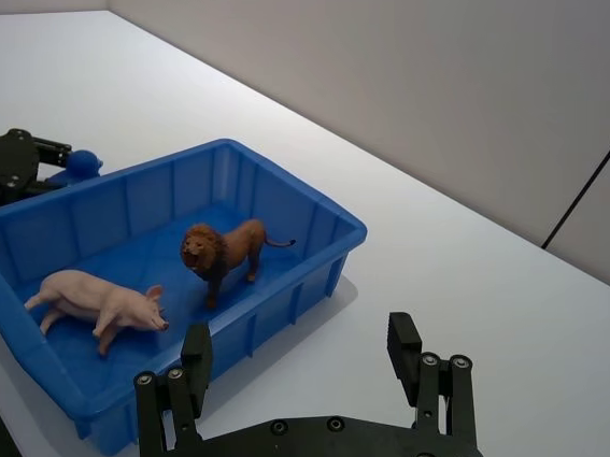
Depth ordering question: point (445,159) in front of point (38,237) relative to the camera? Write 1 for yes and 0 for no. 0
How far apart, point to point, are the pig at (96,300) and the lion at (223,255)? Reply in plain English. The distance from the pig at (96,300) to the lion at (223,255) is 9.2 cm.
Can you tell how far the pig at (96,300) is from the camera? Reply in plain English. Relative to the camera, the pig at (96,300) sits at a depth of 28.5 cm.
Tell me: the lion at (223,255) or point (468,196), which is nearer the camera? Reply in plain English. Between the lion at (223,255) and point (468,196), the one closer to the camera is the lion at (223,255).
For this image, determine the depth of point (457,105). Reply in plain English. The distance from the camera to point (457,105) is 50.8 cm.
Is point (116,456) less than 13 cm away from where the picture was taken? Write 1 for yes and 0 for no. 0
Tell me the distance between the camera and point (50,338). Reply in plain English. The camera sees point (50,338) at a depth of 29.3 cm.
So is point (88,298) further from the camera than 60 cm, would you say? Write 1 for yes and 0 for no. 0
